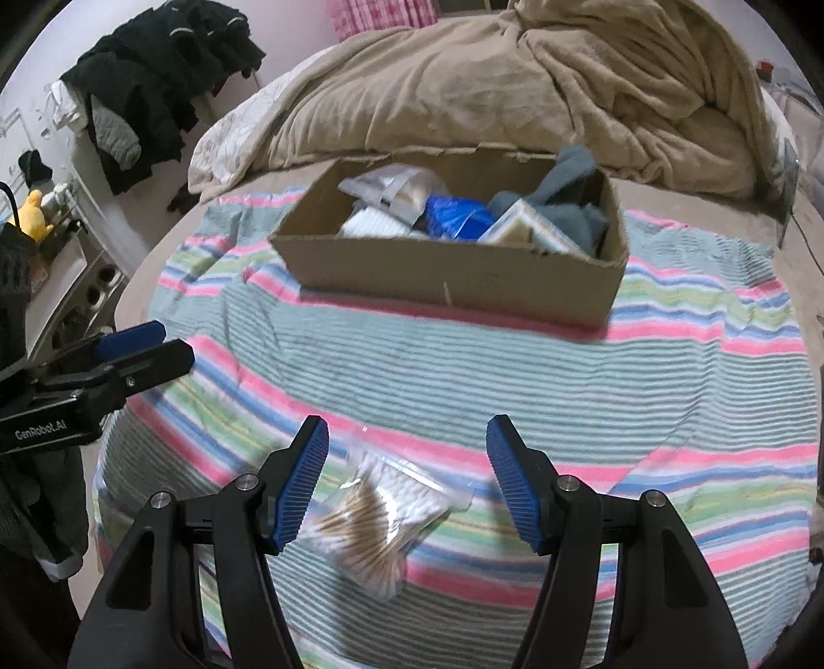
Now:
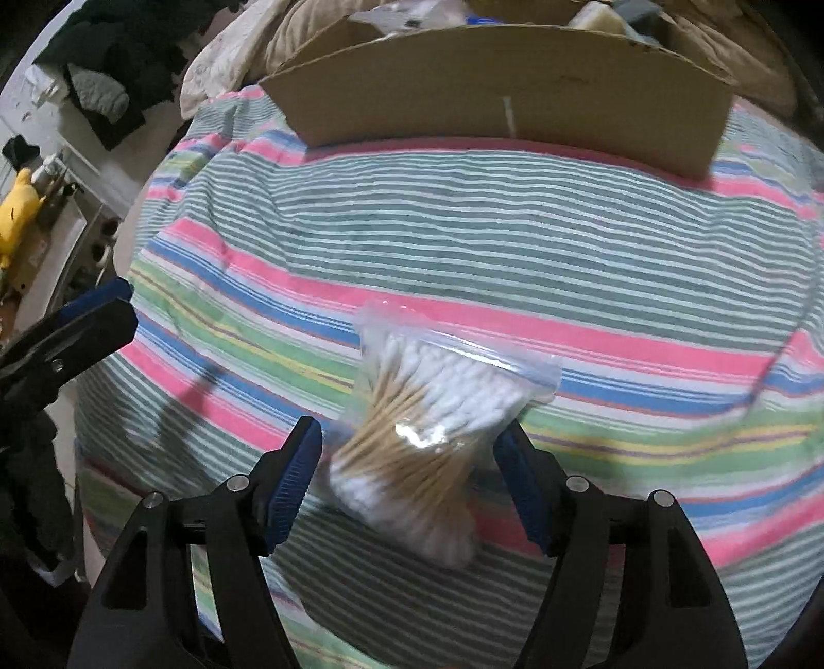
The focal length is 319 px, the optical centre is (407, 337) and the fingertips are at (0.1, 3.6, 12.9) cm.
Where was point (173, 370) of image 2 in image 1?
[202, 454]
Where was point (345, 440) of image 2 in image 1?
[325, 513]
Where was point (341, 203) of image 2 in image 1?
[324, 351]
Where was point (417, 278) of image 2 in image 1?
[373, 416]
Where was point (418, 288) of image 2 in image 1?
[373, 422]
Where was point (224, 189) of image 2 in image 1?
[237, 316]
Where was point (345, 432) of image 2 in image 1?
[324, 509]
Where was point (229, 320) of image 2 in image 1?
[242, 423]
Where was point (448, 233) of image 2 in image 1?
[394, 388]
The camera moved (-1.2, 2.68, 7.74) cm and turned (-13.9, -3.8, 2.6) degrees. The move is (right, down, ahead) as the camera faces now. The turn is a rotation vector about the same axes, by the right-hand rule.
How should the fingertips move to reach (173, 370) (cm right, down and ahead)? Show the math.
Same point in image 1: (202, 454)
Lens distortion: noticeable, but triangulation still works here
With the camera's turn undone = (202, 454) rotated by (13.9, 3.8, -2.6) degrees = (245, 377)
Shift in x = 245 - 173 = 72 px
Pixels from centre = 245 - 407 = -162 px
Depth = (focal length * move right - pixels from centre * move ahead) / shift = (319 * (-1.2) - (-162) * 7.74) / 72 = (-382.8 - (-1253.88)) / 72 = 871.08 / 72 = 12.1 cm
Right of the camera: about -11.1 cm
Down from the camera: about 1.5 cm
From the fingertips = (right, down, depth) - fingertips = (-11.1, 1.5, 12.1) - (0.1, 3.6, 12.9) = (-11.2, -2.1, -0.8) cm
Between the fingers? no
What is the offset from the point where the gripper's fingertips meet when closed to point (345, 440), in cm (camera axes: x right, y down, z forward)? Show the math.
Same point in image 1: (325, 513)
Lens distortion: too large to triangulate
Depth by eye: about 11.1 cm
Right of the camera: about -2.3 cm
Down from the camera: about 3.8 cm
From the fingertips = (right, down, depth) - fingertips = (-2.3, 3.8, 11.1) - (0.1, 3.6, 12.9) = (-2.4, 0.2, -1.8) cm
Between the fingers? maybe
